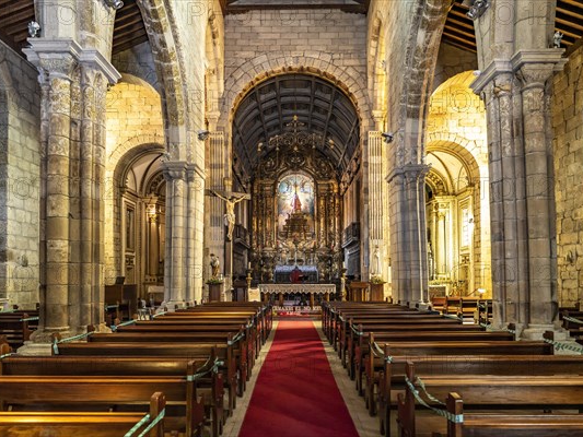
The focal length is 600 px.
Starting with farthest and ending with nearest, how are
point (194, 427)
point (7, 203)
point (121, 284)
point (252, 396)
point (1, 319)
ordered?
point (121, 284)
point (7, 203)
point (1, 319)
point (252, 396)
point (194, 427)

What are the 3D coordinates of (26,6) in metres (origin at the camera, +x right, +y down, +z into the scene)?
(-5.04, -4.05, 11.52)

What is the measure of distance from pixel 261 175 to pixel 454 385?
3024 cm

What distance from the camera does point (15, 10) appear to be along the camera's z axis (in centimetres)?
1146

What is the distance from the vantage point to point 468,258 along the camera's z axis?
72.4 ft

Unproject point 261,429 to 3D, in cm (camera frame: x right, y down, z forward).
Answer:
(-26, 190, 542)

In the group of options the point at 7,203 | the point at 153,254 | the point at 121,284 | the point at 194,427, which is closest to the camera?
the point at 194,427

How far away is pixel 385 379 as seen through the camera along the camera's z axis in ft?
16.6

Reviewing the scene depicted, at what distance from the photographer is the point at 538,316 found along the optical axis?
24.3ft

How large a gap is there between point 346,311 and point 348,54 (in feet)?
40.4

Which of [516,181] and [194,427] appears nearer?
[194,427]

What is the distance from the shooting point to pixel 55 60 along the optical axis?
274 inches

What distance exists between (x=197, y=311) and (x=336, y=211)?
22.7 meters

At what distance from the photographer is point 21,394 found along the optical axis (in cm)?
370

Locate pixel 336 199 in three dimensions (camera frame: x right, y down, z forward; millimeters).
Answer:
(2479, -1058, 33364)

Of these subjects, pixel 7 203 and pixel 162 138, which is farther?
pixel 162 138

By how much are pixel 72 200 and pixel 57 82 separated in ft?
4.53

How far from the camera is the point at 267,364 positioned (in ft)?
30.4

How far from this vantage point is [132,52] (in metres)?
16.8

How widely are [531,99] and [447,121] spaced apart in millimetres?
12219

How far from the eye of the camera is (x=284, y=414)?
5.96 m

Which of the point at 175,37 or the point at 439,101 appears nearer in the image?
the point at 175,37

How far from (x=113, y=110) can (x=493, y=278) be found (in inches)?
555
